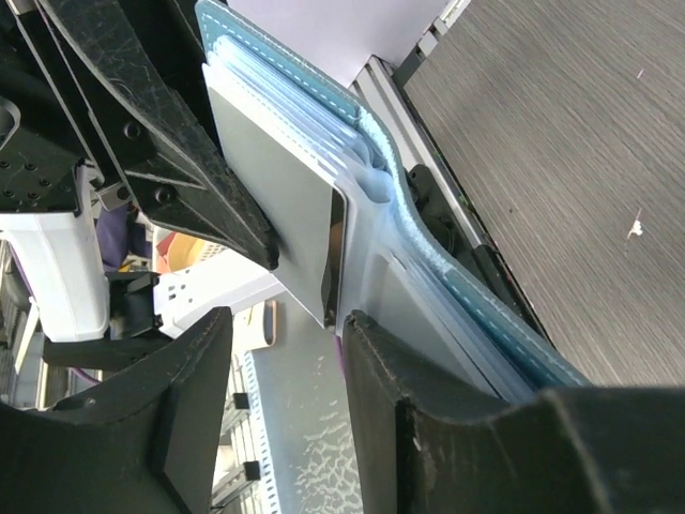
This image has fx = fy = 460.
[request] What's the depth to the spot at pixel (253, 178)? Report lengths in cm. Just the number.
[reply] 13.7
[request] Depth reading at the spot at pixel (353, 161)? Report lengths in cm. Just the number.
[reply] 10.0
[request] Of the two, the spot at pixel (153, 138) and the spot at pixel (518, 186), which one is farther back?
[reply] spot at pixel (518, 186)
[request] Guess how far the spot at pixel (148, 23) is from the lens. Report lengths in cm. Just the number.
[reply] 15.4
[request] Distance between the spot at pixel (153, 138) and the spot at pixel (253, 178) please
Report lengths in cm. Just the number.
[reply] 6.4
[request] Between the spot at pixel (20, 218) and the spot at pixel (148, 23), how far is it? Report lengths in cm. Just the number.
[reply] 21.0
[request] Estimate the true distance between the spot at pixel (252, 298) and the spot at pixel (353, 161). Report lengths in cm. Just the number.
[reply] 36.2
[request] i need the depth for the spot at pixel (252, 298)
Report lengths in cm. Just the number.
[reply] 44.5
